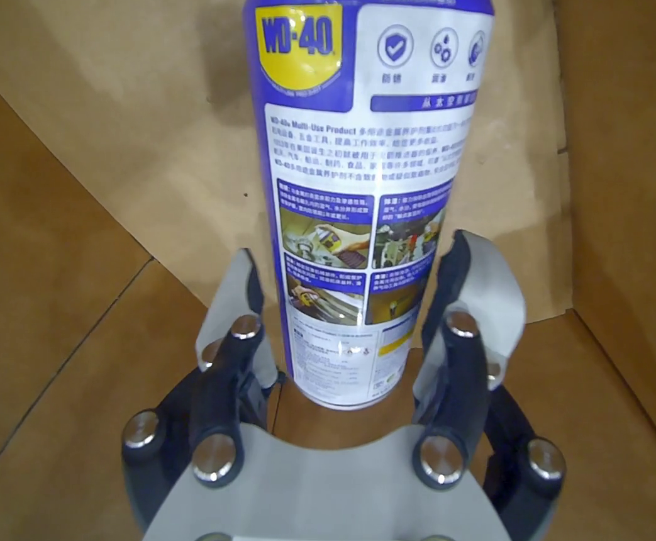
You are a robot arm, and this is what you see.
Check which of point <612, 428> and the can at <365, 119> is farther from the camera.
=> point <612, 428>
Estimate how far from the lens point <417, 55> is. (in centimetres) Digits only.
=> 5.7
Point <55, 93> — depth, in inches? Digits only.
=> 4.8
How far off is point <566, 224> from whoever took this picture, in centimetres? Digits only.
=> 14.7
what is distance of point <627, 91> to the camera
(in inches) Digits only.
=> 3.2
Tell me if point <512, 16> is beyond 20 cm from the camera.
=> no
